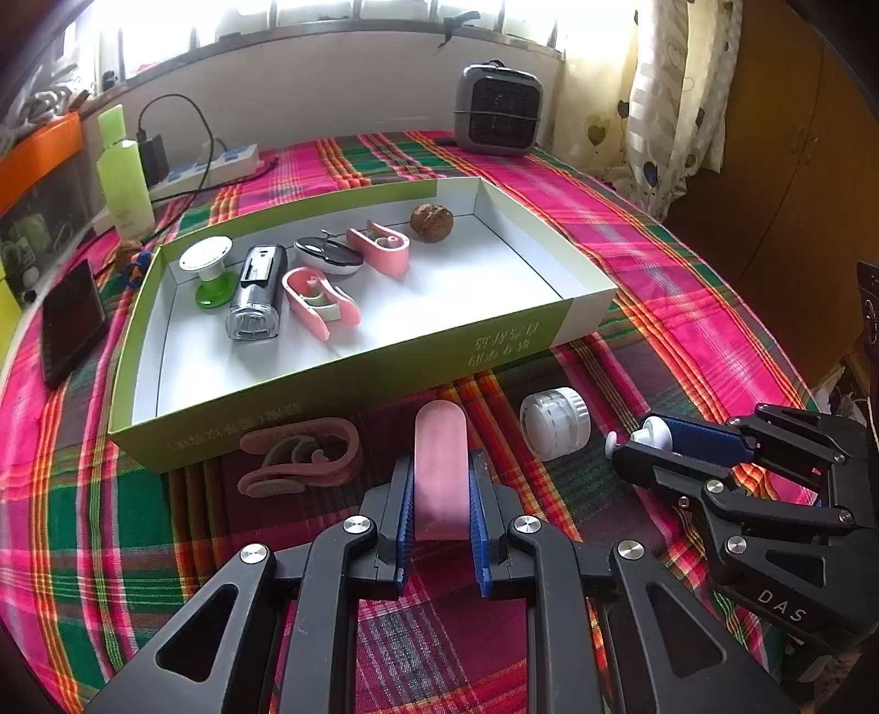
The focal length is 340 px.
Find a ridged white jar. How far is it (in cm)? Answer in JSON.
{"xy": [555, 423], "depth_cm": 11.7}
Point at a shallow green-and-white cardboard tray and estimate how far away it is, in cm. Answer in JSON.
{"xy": [385, 379], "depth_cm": 12.7}
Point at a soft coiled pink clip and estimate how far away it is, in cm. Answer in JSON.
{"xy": [300, 456], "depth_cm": 11.3}
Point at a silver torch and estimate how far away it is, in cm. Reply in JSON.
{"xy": [257, 294], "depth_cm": 14.7}
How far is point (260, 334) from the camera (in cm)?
15.2
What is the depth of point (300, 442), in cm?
11.5
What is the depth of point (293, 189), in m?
0.26
